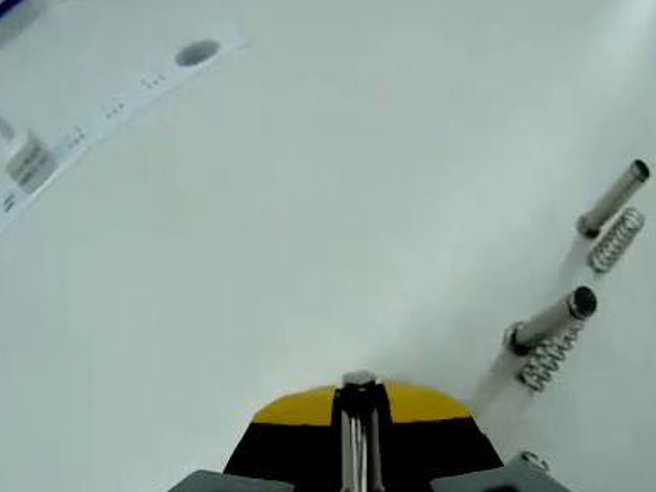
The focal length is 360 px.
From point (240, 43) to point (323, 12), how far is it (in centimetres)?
8.4

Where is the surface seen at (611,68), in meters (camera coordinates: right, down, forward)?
(0.275, -0.169, 0.237)

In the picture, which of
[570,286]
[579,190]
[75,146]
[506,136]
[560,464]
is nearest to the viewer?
[560,464]

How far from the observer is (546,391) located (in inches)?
5.33

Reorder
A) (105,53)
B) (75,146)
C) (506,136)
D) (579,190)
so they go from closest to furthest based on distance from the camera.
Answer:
(579,190), (506,136), (75,146), (105,53)

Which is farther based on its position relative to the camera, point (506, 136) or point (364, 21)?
point (364, 21)

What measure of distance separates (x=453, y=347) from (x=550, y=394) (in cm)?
5.5

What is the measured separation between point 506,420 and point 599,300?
83 mm

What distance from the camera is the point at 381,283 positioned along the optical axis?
0.167 metres

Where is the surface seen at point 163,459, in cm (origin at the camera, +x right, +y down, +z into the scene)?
(-7.8, 10.1, 13.5)

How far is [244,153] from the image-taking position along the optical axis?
20.8 cm

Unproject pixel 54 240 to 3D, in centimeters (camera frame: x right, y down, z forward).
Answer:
(-18.5, 0.1, 19.2)

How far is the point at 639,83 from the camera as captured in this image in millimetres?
227

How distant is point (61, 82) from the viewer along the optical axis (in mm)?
283

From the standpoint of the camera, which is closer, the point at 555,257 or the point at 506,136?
the point at 555,257

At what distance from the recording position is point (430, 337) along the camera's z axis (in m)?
0.154

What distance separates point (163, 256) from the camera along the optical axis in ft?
0.595

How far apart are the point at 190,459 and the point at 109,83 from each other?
0.310 metres

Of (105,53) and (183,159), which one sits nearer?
(183,159)

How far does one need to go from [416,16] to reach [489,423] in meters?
0.322

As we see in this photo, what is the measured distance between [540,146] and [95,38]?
1.599 ft

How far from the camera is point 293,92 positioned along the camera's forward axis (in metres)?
0.230

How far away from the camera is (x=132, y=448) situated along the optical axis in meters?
0.137
